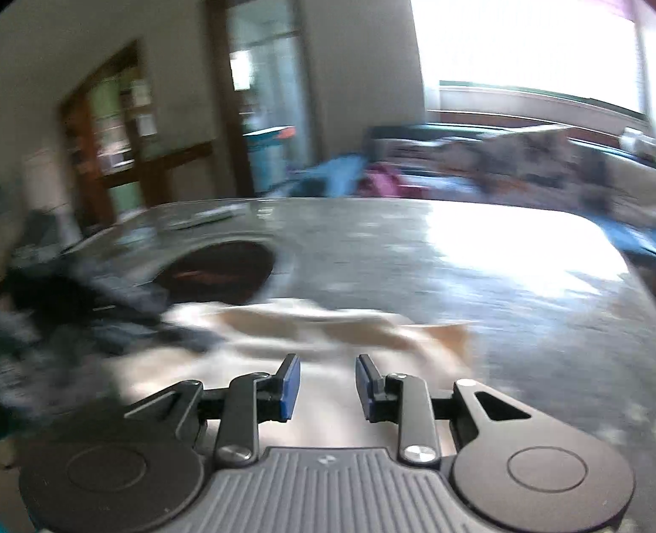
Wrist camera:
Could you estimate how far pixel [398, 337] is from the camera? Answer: About 8.8 in
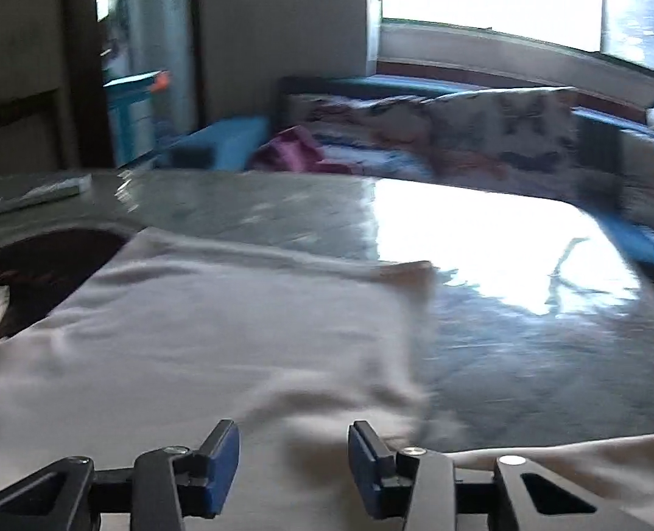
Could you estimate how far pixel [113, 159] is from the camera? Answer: About 99.3 in
